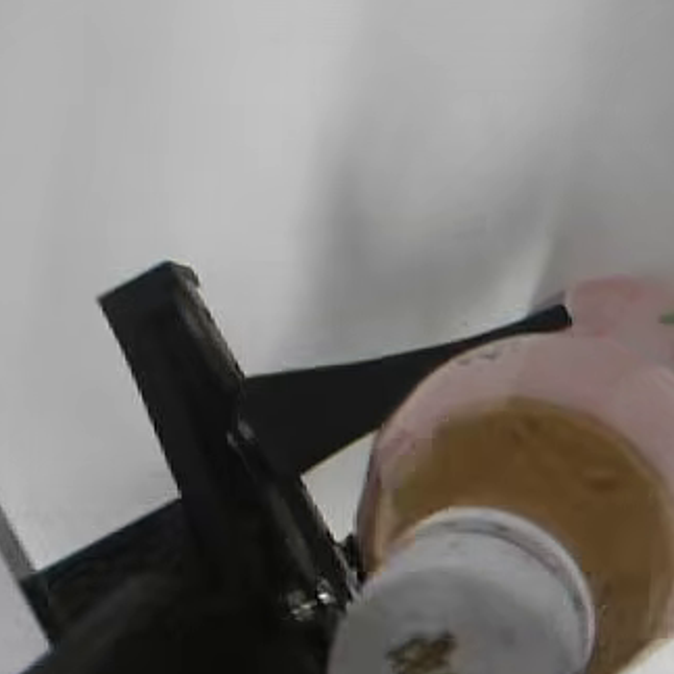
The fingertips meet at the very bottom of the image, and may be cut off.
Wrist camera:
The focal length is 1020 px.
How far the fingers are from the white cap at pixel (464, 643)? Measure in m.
0.004 meters.
